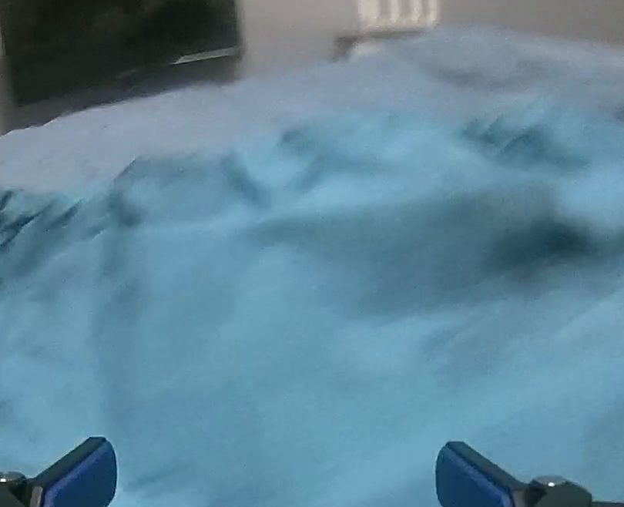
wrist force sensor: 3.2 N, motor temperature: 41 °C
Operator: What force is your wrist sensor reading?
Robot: 3.2 N
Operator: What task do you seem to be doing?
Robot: I seem to be handling or straightening bedding, though the exact task isn't clear.
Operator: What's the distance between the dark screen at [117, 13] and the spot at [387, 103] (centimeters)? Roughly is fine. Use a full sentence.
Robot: As the crow flies, the dark screen at [117, 13] to the spot at [387, 103] is 125 centimeters.
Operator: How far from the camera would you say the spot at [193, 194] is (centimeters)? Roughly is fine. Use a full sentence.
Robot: The spot at [193, 194] lies at roughly 36 centimeters from the camera.
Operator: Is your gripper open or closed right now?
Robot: My gripper is open, with its two fingers wide apart.
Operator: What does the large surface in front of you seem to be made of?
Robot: Soft, wrinkled fabric
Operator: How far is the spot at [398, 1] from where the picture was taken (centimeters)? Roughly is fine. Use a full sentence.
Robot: The camera's distance to the spot at [398, 1] comes out to 196 centimeters.
